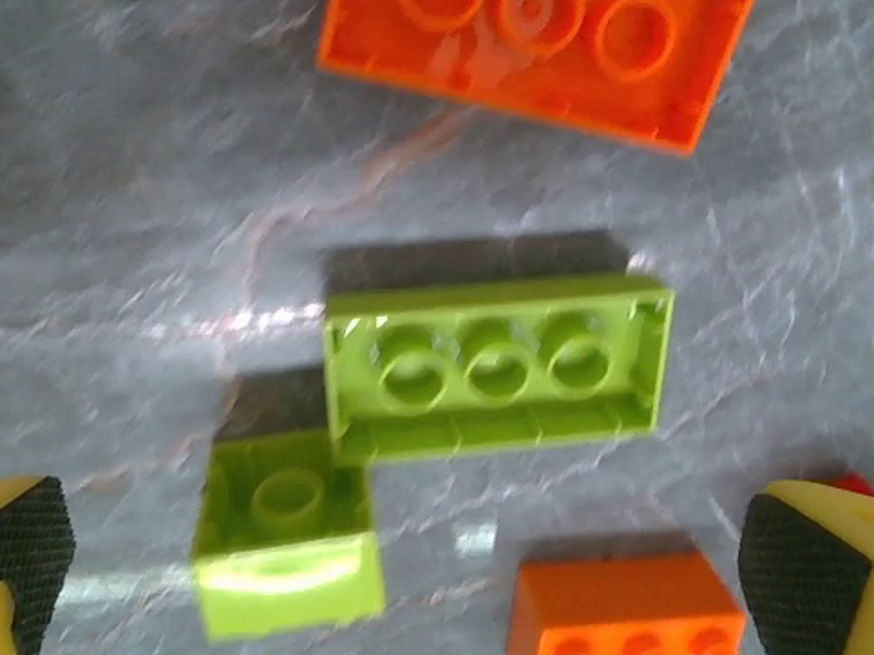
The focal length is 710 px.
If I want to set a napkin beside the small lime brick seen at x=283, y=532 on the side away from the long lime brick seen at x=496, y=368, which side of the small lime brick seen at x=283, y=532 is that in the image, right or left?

Left.

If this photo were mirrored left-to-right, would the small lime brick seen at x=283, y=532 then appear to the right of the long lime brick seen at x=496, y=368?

Yes.

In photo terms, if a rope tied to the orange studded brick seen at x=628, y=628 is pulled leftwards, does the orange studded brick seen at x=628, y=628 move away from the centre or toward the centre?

Toward the centre.

